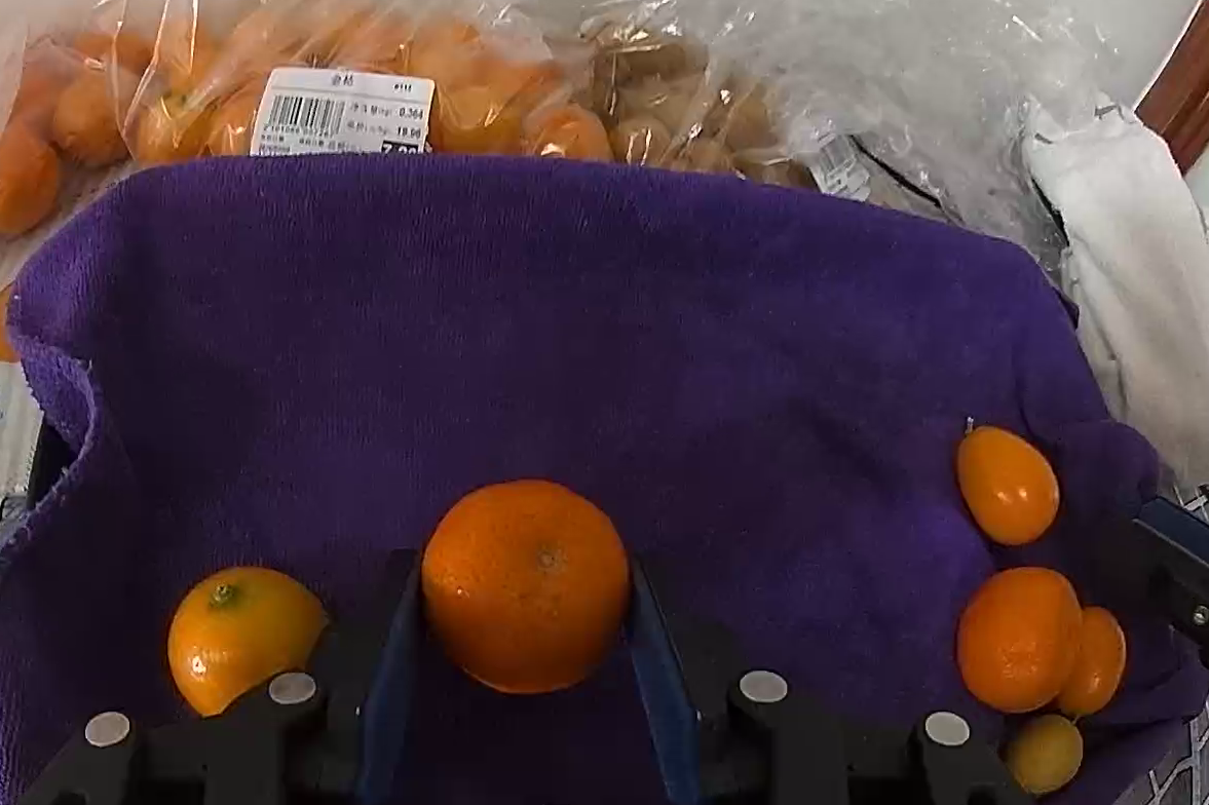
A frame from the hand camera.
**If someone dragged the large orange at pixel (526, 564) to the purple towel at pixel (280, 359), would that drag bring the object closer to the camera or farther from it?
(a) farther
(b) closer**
(a) farther

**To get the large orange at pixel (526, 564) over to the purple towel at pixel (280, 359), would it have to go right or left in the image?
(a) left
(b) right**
(a) left

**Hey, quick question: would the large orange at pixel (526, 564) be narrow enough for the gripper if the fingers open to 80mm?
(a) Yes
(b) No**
(a) Yes

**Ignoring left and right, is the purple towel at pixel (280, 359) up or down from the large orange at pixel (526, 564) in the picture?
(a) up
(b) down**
(a) up

